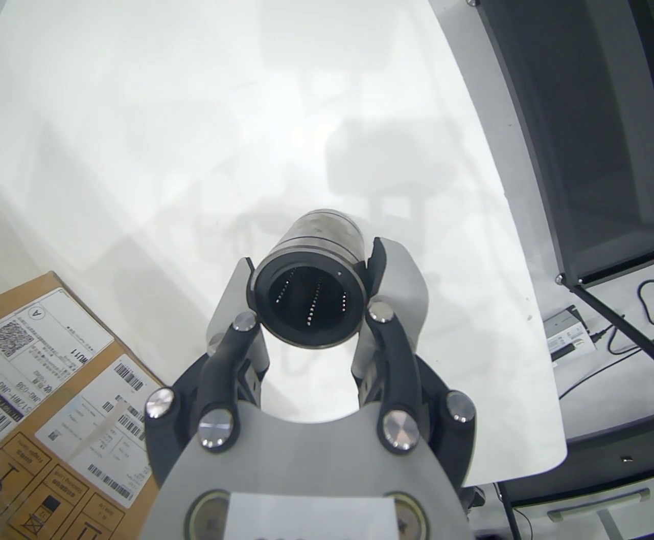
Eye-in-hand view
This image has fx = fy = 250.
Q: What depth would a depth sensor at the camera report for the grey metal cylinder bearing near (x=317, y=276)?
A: About 4.8 in.
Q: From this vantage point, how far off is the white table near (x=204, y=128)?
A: About 5.9 in.
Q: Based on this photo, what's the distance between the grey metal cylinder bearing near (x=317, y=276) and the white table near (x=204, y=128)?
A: About 4.7 in.
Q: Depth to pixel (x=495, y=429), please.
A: About 8.1 in.
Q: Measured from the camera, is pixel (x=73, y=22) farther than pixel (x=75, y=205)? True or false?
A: False.
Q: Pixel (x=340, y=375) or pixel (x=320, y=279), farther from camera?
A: Pixel (x=340, y=375).
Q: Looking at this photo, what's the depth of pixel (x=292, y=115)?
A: About 5.5 in.
